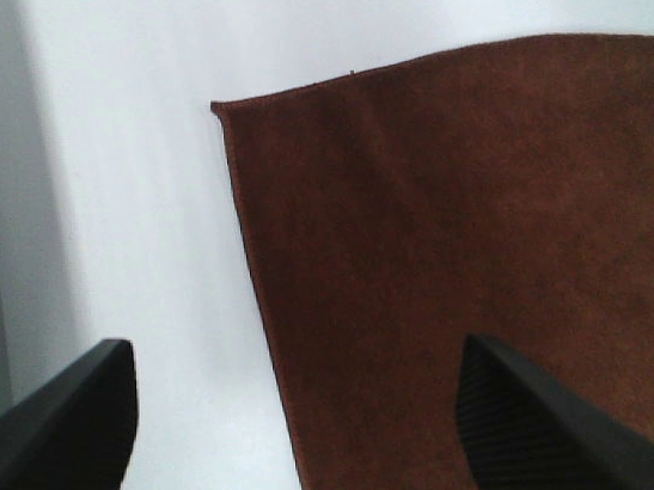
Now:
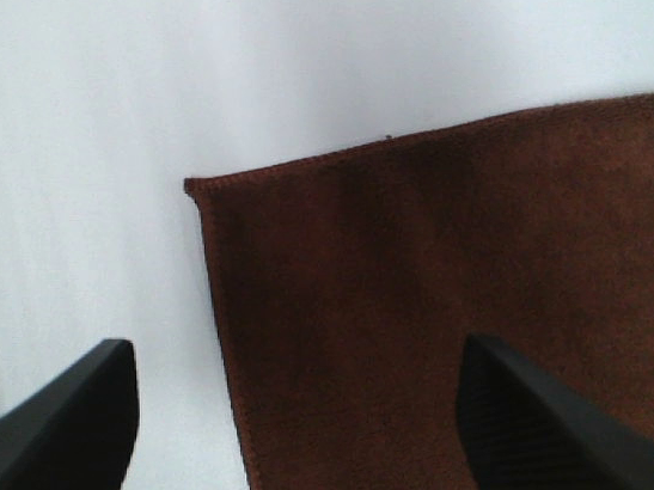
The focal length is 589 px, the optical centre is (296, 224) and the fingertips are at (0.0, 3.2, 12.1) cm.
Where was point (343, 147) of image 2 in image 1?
[321, 80]
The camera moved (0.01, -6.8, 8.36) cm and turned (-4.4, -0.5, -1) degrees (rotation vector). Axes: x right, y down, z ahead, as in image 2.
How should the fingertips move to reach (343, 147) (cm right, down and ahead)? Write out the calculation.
In image 1: (321, 80)
Lens distortion: small
With the camera's turn undone = (321, 80) rotated by (4.4, 0.5, 1) degrees = (330, 31)
Parallax in y = 31 - 147 = -116 px
Pixels from centre = 31 - 224 = -193 px
Depth = (focal length · move down - pixels from centre · move ahead) / parallax = (589 · (-6.8) - (-193) · 8.36) / (-116) = (-4005.2 - (-1613.48)) / (-116) = -2391.72 / (-116) = 20.6 cm
Right of the camera = (x - centre x) · depth / focal length = (343 - 296) · 20.6 / 589 = 1.6 cm
Down from the camera = (y - centre y) · depth / focal length = (147 - 224) · 20.6 / 589 = -2.7 cm
From the fingertips = (right, down, depth) - fingertips = (1.6, -2.7, 20.6) - (0.0, 3.2, 12.1) = (1.6, -5.9, 8.5) cm
Between the fingers? no
